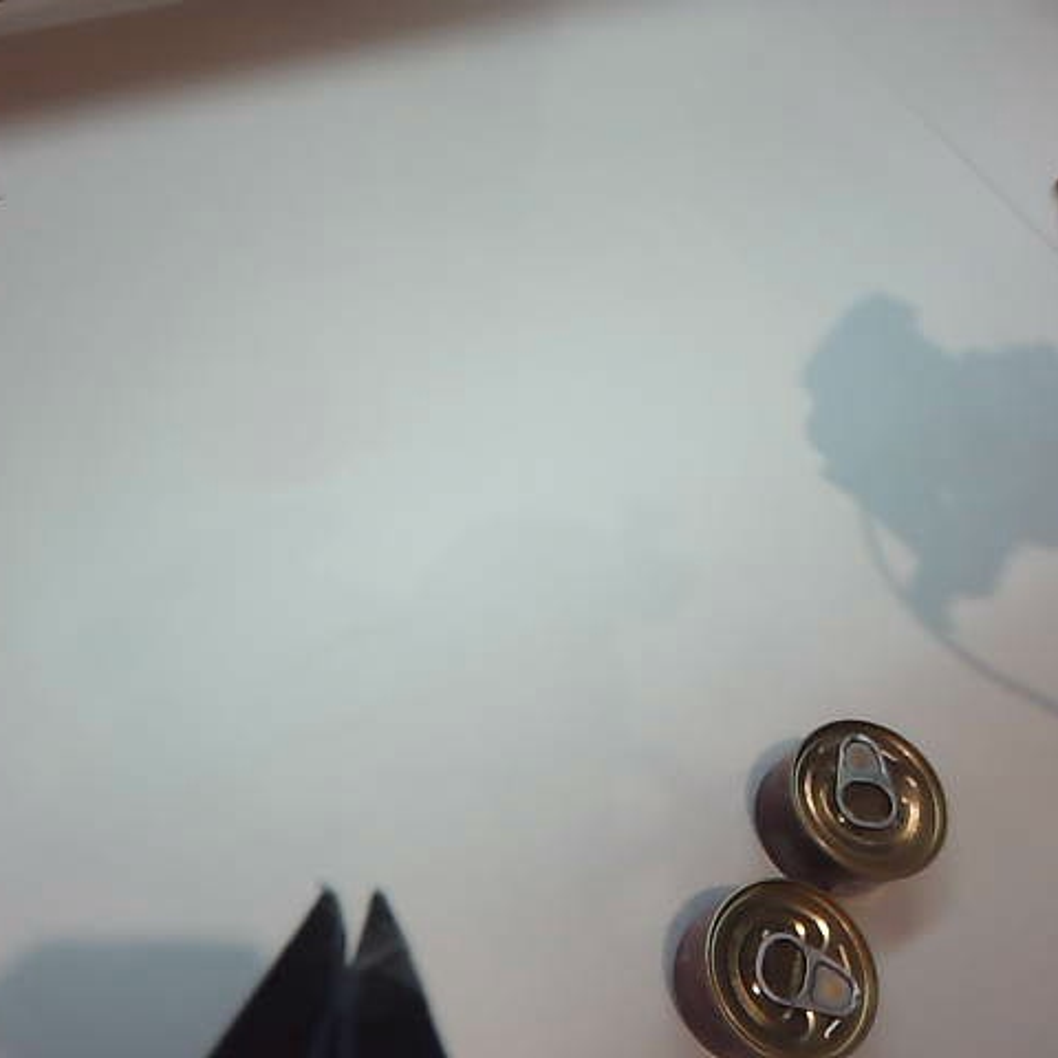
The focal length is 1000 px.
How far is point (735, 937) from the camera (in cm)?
31.2
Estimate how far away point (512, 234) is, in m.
0.509
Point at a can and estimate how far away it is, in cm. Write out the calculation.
Location: (774, 968)
Opposite edges: (675, 968), (873, 968)
Span in the image = 873 - 675 = 198 px
True span: about 6.0 cm
Distance = focal length * true span / span in the image = 1000 * 6.0 / 198 = 30.3 cm
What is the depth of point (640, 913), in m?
0.347
